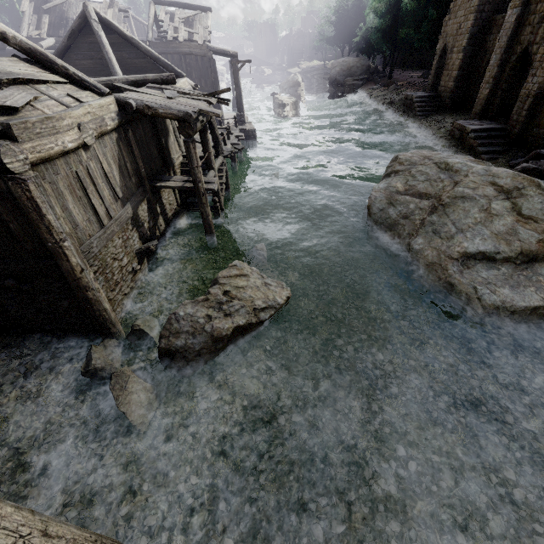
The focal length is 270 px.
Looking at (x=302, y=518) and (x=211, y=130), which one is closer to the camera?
(x=302, y=518)

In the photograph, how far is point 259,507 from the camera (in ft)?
17.4

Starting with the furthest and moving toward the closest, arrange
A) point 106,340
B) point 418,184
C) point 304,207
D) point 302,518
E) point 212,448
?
1. point 304,207
2. point 418,184
3. point 106,340
4. point 212,448
5. point 302,518

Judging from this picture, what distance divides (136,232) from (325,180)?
1273cm

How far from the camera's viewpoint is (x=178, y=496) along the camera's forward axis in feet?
17.8

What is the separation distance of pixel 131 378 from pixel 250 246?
7278 millimetres

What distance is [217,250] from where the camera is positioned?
39.4 ft

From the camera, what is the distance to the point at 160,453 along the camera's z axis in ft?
19.7

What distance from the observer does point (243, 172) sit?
1930 centimetres

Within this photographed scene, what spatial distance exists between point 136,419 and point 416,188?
40.9 ft

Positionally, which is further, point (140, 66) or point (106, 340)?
point (140, 66)

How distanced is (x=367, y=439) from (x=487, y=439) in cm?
264

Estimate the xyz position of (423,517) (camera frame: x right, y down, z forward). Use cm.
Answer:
(287, 463, 514)

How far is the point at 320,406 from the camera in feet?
22.2

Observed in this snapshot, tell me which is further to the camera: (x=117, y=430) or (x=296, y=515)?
(x=117, y=430)

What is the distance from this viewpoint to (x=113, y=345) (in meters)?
7.73

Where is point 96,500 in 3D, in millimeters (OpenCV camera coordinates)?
(-3406, 4428, 5277)

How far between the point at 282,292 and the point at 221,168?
29.2 ft

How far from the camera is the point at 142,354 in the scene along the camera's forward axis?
25.7 feet

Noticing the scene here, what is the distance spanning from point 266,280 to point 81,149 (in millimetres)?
6192

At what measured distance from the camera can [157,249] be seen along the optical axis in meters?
11.5

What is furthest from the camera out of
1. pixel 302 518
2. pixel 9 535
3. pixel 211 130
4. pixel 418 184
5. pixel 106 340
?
pixel 211 130

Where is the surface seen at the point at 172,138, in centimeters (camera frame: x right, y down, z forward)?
(-494, -663, 1346)
